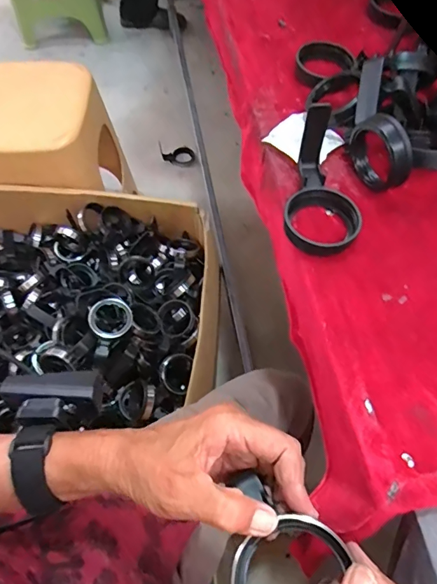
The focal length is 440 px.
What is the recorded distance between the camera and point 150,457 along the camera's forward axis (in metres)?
0.273

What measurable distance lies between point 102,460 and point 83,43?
1961 mm

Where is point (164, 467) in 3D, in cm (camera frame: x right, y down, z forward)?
(-3.3, 10.6, 26.6)

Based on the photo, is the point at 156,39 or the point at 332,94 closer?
the point at 332,94

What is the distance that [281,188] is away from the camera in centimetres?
46.2

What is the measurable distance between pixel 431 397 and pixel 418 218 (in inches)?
7.47

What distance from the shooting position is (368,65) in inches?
17.80

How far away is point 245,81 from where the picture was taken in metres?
0.567

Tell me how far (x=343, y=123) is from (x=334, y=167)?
0.162 feet

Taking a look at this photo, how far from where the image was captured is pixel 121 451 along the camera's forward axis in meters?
0.286

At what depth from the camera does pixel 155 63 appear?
1.757 meters

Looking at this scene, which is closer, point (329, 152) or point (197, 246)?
point (329, 152)

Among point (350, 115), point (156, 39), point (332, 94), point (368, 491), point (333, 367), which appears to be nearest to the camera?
point (368, 491)

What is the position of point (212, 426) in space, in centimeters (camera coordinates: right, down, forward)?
(-0.4, 8.5, 27.6)

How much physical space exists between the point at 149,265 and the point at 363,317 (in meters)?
0.581

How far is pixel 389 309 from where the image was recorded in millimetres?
393

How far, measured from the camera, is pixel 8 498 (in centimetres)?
29.9

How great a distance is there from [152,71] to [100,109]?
2.876 ft

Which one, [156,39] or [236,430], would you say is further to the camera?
[156,39]

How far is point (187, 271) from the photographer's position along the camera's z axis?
0.905 m

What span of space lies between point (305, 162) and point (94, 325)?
0.467 meters

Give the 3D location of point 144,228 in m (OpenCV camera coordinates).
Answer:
(-0.163, -0.139, 0.969)

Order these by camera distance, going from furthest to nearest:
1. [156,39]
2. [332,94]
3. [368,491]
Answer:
1. [156,39]
2. [332,94]
3. [368,491]
